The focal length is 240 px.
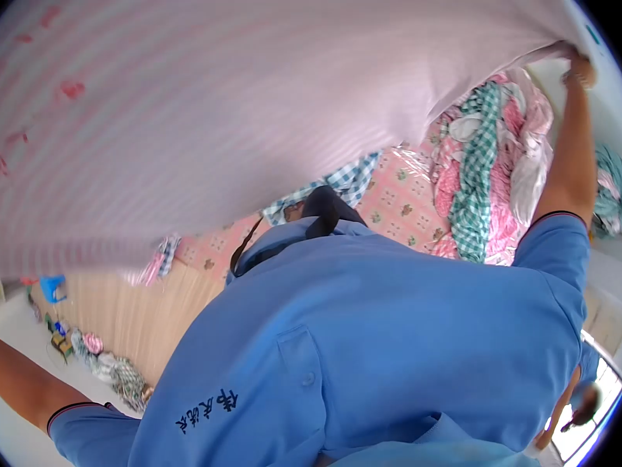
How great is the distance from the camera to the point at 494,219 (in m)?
1.254

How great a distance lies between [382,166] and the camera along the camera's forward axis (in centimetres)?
126.3

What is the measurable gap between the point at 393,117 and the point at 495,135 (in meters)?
0.942

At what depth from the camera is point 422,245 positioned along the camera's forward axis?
1389mm

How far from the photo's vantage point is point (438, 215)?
133.1 centimetres

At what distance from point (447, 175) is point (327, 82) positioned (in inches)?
46.32

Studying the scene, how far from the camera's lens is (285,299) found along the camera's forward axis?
0.671 ft

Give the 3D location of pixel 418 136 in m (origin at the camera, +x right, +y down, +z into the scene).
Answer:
(0.376, -0.330, 0.714)

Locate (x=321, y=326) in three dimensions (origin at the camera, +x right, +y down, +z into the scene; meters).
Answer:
(0.009, 0.074, 0.180)

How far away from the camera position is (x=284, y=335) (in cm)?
18.0

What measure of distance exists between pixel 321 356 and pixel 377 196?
4.068 feet

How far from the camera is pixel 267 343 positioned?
0.578 ft

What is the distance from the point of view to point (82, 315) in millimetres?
1538

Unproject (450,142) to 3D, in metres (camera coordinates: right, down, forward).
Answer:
(0.863, -0.549, 1.200)

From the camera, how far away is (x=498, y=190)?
3.689 ft
